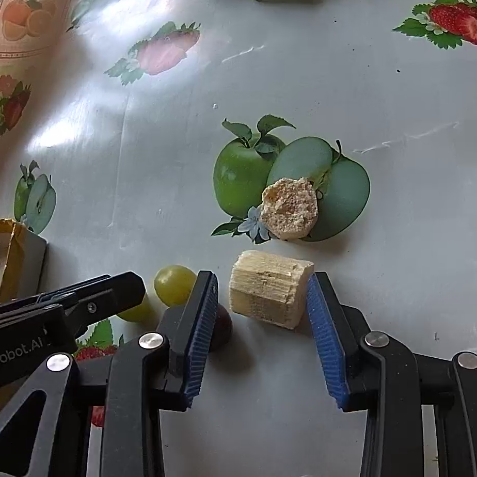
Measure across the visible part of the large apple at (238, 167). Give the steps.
Actual span ≈ 6.1 cm
Edges: (222, 208), (260, 118)
Span in the image = √((260 - 222)² + (208 - 118)²) = 98 px
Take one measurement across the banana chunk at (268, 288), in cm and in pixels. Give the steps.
Actual span ≈ 3.0 cm
Edges: (261, 320), (276, 255)
Span in the image = √((276 - 261)² + (320 - 255)²) = 67 px
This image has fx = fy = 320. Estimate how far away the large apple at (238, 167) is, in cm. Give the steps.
Distance = focal length × actual span / span in the image = 320 × 6.1 / 98 = 19.9 cm
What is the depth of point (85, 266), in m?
0.205
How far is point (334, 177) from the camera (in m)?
0.171
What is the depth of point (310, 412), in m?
0.120
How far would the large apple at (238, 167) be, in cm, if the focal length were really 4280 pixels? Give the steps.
Distance = focal length × actual span / span in the image = 4280 × 6.1 / 98 = 266.4 cm
